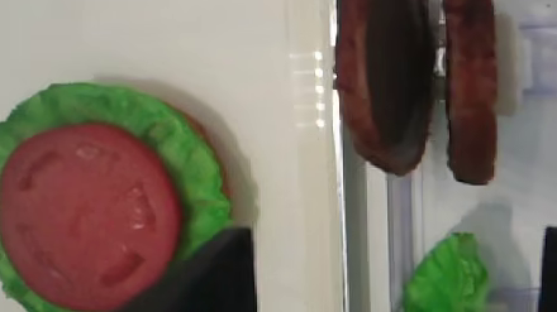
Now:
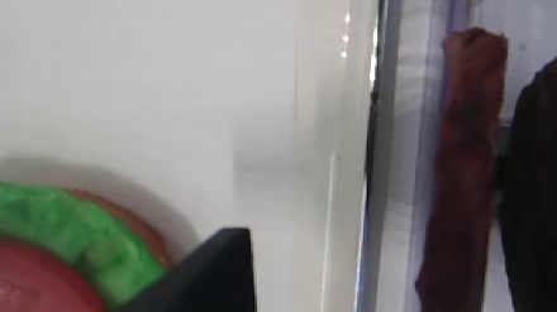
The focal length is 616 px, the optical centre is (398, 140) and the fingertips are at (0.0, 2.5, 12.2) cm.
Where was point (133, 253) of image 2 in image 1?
[179, 127]
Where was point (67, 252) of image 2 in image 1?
[136, 128]
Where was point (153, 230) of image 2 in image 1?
[197, 123]
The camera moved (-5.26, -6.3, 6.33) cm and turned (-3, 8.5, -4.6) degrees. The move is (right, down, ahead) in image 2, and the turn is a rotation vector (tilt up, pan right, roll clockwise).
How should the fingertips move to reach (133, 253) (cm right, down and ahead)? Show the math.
Match in image 1: (179, 127)
Lens distortion: small
With the camera's turn undone = (179, 127) rotated by (3, -8.5, 4.6) degrees = (72, 70)
Parallax in y = 70 - 253 = -183 px
Pixels from centre = 70 - 140 = -70 px
Depth = (focal length * move down - pixels from centre * move ahead) / parallax = (616 * (-6.3) - (-70) * 6.33) / (-183) = (-3880.8 - (-443.1)) / (-183) = -3437.7 / (-183) = 18.8 cm
Right of the camera = (x - centre x) * depth / focal length = (133 - 398) * 18.8 / 616 = -8.1 cm
Down from the camera = (y - centre y) * depth / focal length = (253 - 140) * 18.8 / 616 = 3.4 cm
From the fingertips = (right, down, depth) - fingertips = (-8.1, 3.4, 18.8) - (0.0, 2.5, 12.2) = (-8.1, 0.9, 6.6) cm
Between the fingers? no
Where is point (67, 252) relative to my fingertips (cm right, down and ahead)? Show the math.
Match in image 1: (136, 128)
Lens distortion: small
With the camera's turn undone = (136, 128) rotated by (3, -8.5, 4.6) degrees = (22, 67)
Parallax in y = 67 - 252 = -185 px
Pixels from centre = 67 - 140 = -73 px
Depth = (focal length * move down - pixels from centre * move ahead) / parallax = (616 * (-6.3) - (-73) * 6.33) / (-185) = (-3880.8 - (-462.09)) / (-185) = -3418.71 / (-185) = 18.5 cm
Right of the camera ≈ -9.8 cm
Down from the camera ≈ 3.3 cm
From the fingertips = (right, down, depth) - fingertips = (-9.8, 3.3, 18.5) - (0.0, 2.5, 12.2) = (-9.8, 0.8, 6.3) cm
Between the fingers? no
